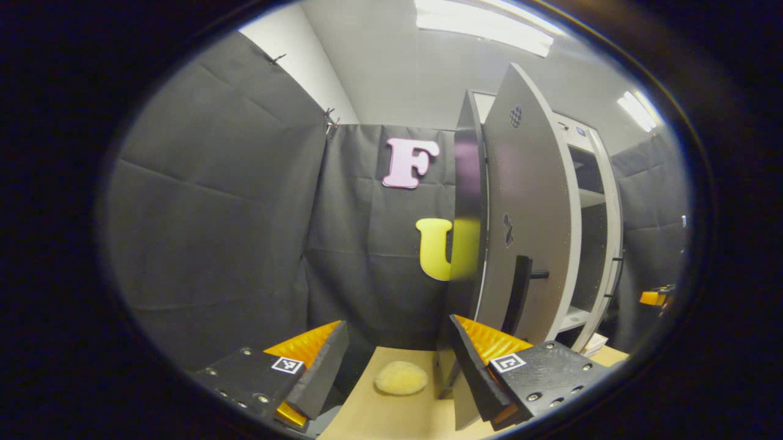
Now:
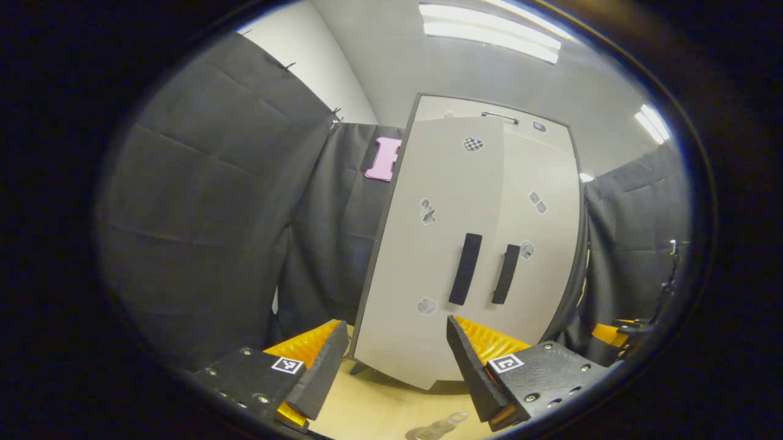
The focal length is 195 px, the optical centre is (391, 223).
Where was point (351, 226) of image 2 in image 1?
[381, 246]
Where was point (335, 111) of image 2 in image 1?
[328, 112]
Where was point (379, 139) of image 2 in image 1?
[390, 141]
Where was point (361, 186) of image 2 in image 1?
[382, 197]
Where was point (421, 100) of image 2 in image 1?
[475, 98]
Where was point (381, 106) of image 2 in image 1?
[367, 105]
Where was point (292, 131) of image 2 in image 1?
[287, 138]
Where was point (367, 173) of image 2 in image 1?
[385, 182]
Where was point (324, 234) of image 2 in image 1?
[350, 259]
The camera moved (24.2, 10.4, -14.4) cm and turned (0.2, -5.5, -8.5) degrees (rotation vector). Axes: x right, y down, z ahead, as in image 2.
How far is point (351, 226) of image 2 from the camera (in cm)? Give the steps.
In image 1: (381, 246)
Lens distortion: small
Without the rotation = (381, 246) rotated by (-0.2, 5.5, 8.5) degrees = (396, 246)
Parallax in x = 396 - 351 = 45 px
Pixels from centre = 396 - 391 = 5 px
Depth = (focal length * move right - pixels from centre * move ahead) / parallax = (195 * 24.2 - 5 * (-14.4)) / 45 = (4719 - (-72)) / 45 = 4791 / 45 = 106.5 cm
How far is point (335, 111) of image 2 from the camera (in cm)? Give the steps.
In image 1: (328, 112)
Lens distortion: too large to triangulate
Depth by eye: about 119.8 cm
